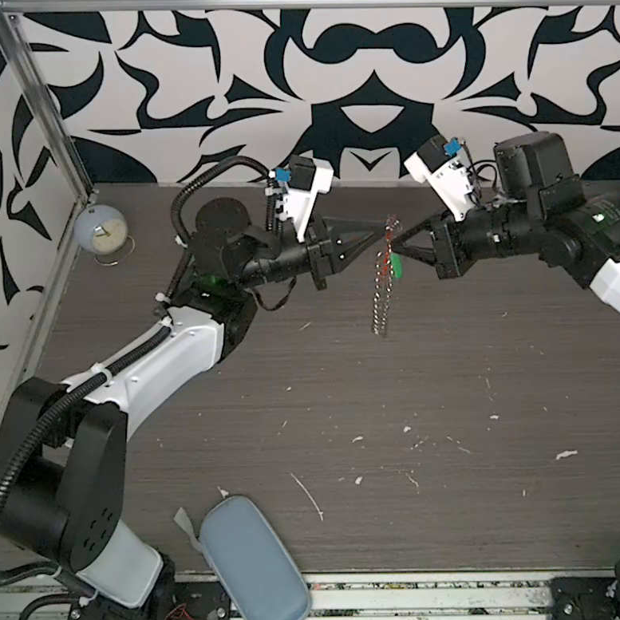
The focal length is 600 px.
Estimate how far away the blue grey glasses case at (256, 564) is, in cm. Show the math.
Actual size ≈ 7.8 cm
Edges: (228, 580), (285, 549)
Size in pixels = √((285 - 228)² + (580 - 549)²) = 65 px
Depth = focal length · actual size / size in pixels = 600 · 7.8 / 65 = 72.0 cm
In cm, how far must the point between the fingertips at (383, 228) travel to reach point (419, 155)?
11.4
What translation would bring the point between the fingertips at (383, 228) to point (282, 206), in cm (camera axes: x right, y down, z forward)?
-11.8, -2.4, -5.0
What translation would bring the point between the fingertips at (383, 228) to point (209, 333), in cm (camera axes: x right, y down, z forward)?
-18.5, 11.1, -12.3
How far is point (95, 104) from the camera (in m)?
1.14
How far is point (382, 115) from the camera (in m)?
1.16
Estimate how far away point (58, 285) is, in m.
1.14
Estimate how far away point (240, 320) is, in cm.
66.5
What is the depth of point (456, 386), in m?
0.96
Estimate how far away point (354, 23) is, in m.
1.02
